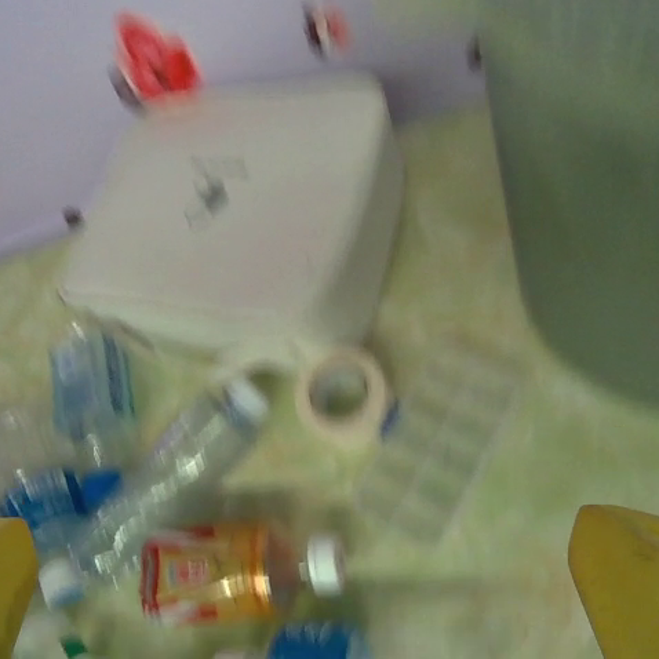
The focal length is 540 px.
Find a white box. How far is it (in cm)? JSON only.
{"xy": [246, 217], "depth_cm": 40.4}
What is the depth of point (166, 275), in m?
0.408
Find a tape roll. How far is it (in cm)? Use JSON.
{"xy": [342, 390], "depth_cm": 38.1}
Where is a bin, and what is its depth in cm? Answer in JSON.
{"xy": [618, 204], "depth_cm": 18.9}
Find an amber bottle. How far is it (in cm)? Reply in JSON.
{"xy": [219, 571], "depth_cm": 33.1}
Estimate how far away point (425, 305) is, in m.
0.419
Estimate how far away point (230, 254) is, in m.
0.394
